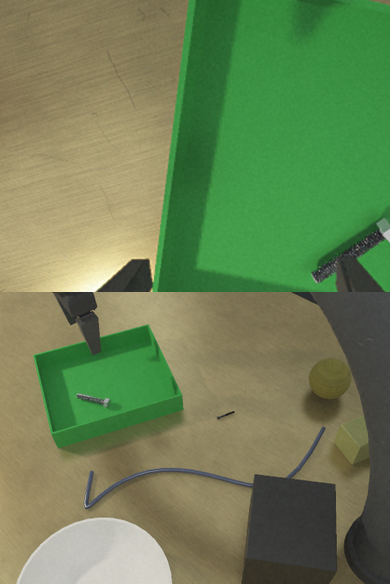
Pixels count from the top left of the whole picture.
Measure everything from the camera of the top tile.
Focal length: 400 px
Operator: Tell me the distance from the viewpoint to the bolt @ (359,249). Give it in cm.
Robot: 19.2 centimetres
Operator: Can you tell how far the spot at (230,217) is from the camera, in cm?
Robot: 21.1 centimetres
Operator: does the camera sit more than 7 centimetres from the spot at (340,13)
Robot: yes
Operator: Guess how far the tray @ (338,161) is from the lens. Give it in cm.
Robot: 19.3 centimetres
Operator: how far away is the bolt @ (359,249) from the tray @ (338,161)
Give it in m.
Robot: 0.048 metres
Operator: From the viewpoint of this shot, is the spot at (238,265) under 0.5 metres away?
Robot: yes
